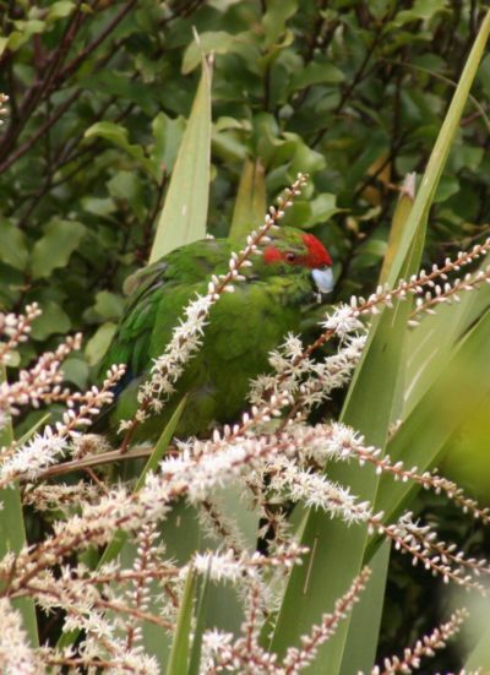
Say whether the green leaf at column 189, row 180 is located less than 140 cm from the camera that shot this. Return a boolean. true
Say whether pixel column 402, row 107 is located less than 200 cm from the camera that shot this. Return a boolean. true
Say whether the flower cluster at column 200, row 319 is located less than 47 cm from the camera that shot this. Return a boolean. false
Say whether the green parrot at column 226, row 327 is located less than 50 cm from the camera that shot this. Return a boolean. false
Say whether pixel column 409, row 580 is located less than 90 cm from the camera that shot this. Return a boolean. false
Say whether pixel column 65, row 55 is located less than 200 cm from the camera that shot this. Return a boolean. true
